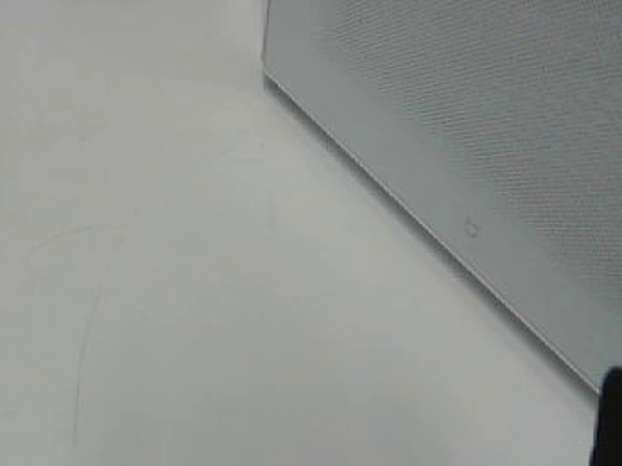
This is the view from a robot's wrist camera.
Comparing point (155, 169) with the microwave door at (572, 86), the nearer to the camera is the microwave door at (572, 86).
Along the camera's viewing axis, point (176, 223) is 47.0 centimetres out.
Point (158, 77) is at a depth of 54.7 centimetres.
The distance of point (554, 18) from the microwave door at (572, 86) is about 2.7 centimetres.
The range from the camera to point (554, 18) is 35.0 centimetres.
The scene depth at point (230, 357) is 41.7 centimetres.
A straight line from point (612, 4) to point (601, 54) would be 1.9 centimetres long.
Point (230, 357) and point (176, 223) sit about 9.0 centimetres from each other.
